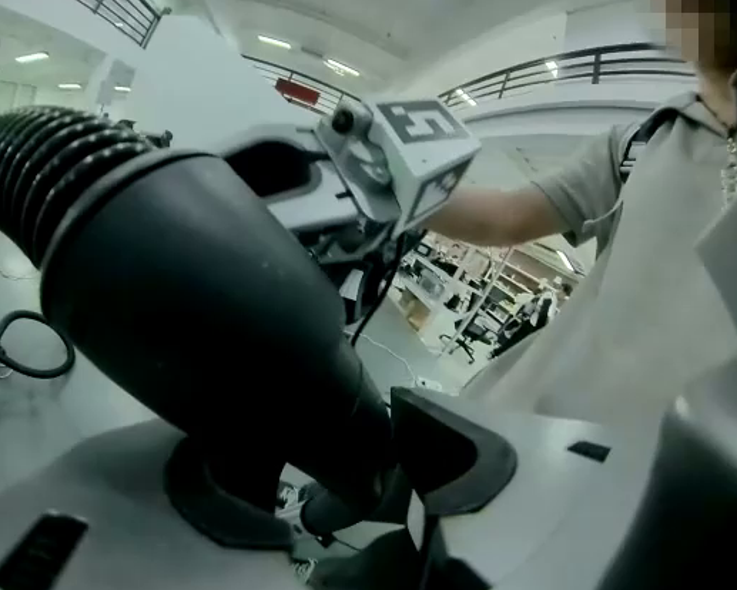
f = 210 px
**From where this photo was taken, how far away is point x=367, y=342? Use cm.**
188.9 cm

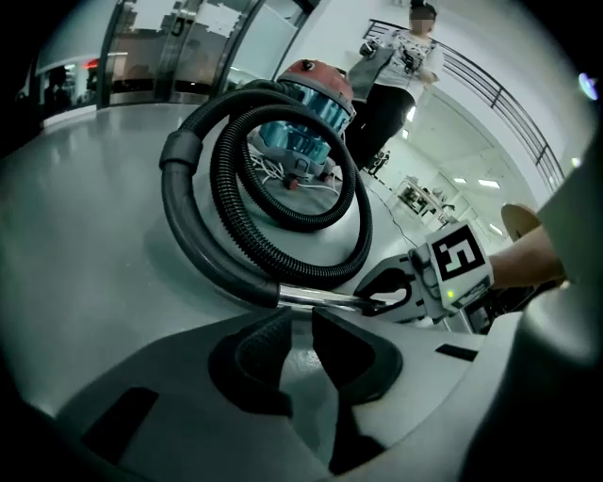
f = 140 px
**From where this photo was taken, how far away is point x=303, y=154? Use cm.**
44.6 cm

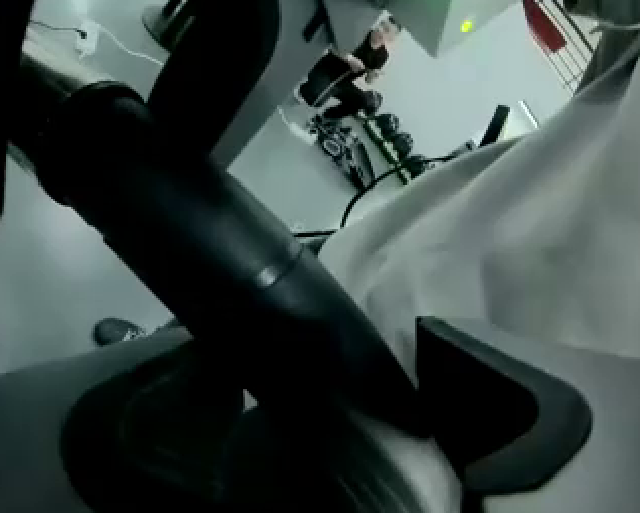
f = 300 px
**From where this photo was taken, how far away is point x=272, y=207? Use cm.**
157.6 cm

